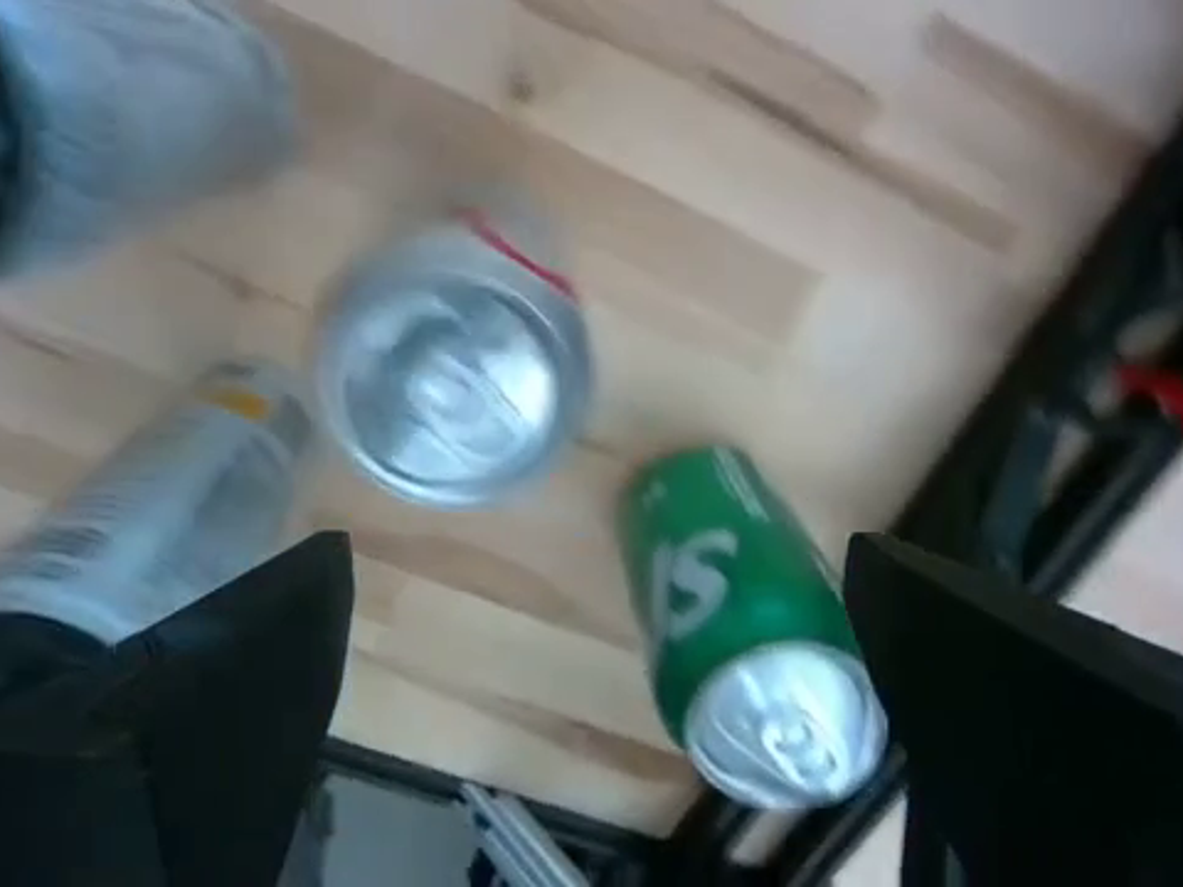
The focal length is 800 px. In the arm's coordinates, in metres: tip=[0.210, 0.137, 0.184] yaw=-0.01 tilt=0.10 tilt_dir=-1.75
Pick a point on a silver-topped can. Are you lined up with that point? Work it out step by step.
Silver-topped can: at (452, 390)
Spot straight below the gripper: (598, 362)
Gap right in the image ~ -0.031 m
Gap up in the image ~ 0.000 m
Image right, in the arm's axes = (cos(yaw), sin(yaw)) = (cos(-0.01), sin(-0.01)) = (1.000, -0.010)
Image up, in the arm's axes = (-sin(yaw), cos(yaw)) = (0.010, 1.000)
Move = gap right * image right + gap up * image up = -0.031 * (1.000, -0.010) + 0.000 * (0.010, 1.000) = (-0.031, 0.000) m
Goal = tip + move = (0.210, 0.137) + (-0.031, 0.000) = (0.179, 0.137) m
Distance to move = sqrt((-0.031)**2 + 0.000**2) = 0.031 m
Lined up (within 0.02 m)? 0.031 >= 0.02, so no
